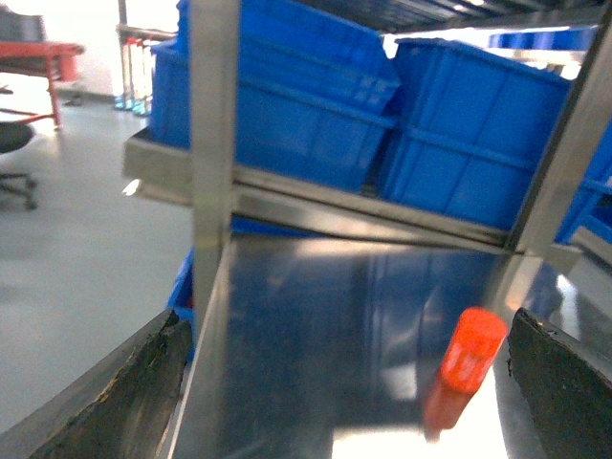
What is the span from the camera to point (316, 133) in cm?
76.7

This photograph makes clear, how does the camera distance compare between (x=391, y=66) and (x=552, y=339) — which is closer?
(x=552, y=339)

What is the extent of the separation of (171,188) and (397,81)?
1.542 ft

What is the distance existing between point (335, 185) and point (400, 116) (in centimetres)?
19.4

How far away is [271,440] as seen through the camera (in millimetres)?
352

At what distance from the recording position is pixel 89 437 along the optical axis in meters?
0.065

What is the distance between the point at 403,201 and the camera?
0.797 m

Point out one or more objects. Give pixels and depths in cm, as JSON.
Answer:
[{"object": "capacitor", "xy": [473, 347], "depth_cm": 39.8}]

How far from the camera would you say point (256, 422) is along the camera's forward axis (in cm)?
36.7

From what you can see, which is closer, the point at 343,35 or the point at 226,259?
the point at 226,259

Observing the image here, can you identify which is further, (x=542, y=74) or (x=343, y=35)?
(x=343, y=35)

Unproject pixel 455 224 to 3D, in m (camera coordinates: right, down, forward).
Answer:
(0.295, -0.025, 0.791)

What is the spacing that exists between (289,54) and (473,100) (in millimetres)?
348

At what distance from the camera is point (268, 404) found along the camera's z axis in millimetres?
386

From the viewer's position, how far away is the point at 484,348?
1.291ft

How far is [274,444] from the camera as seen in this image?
0.349m

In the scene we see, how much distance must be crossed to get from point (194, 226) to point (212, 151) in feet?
0.463

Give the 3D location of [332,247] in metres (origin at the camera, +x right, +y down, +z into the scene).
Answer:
(0.036, 0.019, 0.696)
